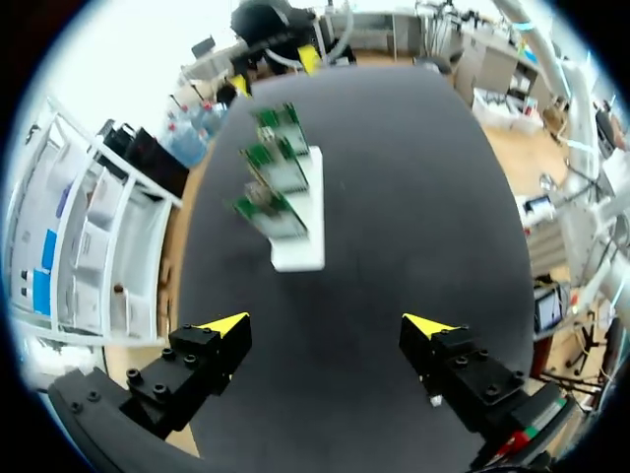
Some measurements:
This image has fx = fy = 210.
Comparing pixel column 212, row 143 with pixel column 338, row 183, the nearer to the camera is pixel column 338, row 183.
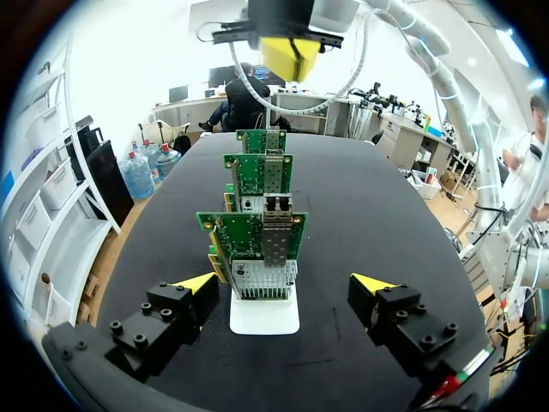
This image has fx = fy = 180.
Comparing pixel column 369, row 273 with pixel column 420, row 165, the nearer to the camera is pixel column 369, row 273.
